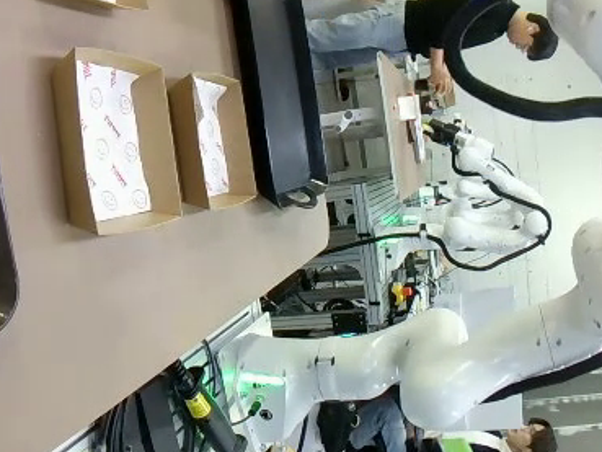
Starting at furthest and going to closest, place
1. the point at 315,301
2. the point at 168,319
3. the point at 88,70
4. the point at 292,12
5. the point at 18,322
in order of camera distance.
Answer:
the point at 315,301 > the point at 292,12 > the point at 168,319 > the point at 88,70 > the point at 18,322

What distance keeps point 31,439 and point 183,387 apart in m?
0.445

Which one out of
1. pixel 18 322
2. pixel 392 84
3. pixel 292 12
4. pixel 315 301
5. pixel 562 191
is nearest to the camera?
pixel 18 322

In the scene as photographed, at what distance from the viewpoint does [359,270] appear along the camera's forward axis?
253.2cm

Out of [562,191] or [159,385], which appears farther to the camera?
[562,191]

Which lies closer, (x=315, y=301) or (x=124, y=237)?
(x=124, y=237)

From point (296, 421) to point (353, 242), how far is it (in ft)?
5.095

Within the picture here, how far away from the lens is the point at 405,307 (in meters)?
2.853

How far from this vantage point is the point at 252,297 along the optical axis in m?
0.748

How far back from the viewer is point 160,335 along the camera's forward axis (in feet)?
1.746

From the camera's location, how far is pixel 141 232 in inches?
20.59

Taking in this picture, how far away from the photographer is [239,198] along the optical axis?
2.308ft

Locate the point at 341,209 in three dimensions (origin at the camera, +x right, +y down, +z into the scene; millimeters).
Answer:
(180, -73, 2602)

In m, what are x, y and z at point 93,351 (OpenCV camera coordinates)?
(-0.163, 0.098, 0.438)

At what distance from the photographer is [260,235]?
795mm

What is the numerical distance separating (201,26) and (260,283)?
13.28 inches

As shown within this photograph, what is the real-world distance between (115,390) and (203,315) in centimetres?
17.5

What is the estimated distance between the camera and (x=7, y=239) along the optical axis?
327 mm

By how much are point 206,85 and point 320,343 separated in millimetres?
531

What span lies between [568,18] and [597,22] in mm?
45

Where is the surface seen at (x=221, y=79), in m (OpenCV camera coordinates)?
(-0.094, -0.175, 0.684)

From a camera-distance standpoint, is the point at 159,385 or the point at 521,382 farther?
the point at 521,382

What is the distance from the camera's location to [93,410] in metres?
0.424
